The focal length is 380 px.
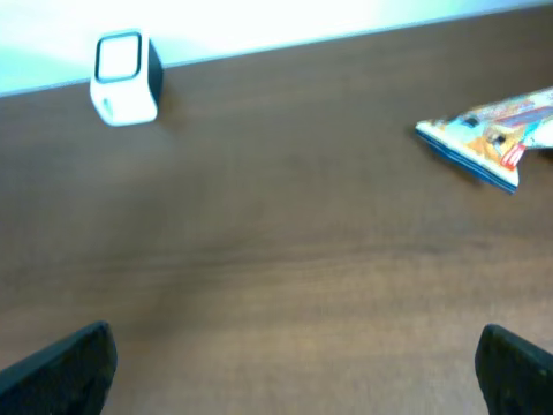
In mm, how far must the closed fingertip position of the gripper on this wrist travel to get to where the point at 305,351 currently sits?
281

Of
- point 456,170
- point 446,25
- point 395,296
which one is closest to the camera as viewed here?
point 395,296

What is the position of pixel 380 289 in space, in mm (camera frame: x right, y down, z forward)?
(106, 84, 376)

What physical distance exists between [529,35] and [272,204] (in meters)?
0.497

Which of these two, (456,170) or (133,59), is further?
(133,59)

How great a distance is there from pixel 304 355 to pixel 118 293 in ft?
0.730

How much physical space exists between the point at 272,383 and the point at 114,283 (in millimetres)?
218

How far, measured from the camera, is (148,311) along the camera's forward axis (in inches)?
16.08

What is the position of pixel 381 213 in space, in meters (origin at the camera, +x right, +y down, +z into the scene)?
(0.122, 0.007, 0.427)

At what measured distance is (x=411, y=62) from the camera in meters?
0.572

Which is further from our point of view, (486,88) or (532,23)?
(532,23)

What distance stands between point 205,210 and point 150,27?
0.355 meters

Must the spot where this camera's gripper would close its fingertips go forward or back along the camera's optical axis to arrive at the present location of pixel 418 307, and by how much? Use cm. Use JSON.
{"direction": "forward", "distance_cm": 26.4}

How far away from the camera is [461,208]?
16.24 inches

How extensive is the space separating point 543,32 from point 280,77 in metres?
0.420

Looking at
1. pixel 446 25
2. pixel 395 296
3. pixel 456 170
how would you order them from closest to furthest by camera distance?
pixel 395 296 → pixel 456 170 → pixel 446 25

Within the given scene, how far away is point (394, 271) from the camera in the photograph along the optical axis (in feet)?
1.261

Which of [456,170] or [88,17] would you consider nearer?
[456,170]

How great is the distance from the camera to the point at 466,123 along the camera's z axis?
412mm

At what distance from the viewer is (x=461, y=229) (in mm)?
398

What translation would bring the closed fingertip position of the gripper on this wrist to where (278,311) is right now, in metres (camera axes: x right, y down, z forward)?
(-0.002, 0.072, 0.288)

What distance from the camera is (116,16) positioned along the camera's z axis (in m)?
0.605

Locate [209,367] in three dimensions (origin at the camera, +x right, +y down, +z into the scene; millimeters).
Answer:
(-65, 154, 364)

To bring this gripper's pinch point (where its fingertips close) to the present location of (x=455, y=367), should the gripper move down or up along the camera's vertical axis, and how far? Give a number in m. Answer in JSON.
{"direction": "down", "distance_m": 0.107}

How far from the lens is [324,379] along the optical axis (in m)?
0.338

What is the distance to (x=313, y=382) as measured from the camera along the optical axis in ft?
1.109

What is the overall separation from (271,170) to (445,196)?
217 millimetres
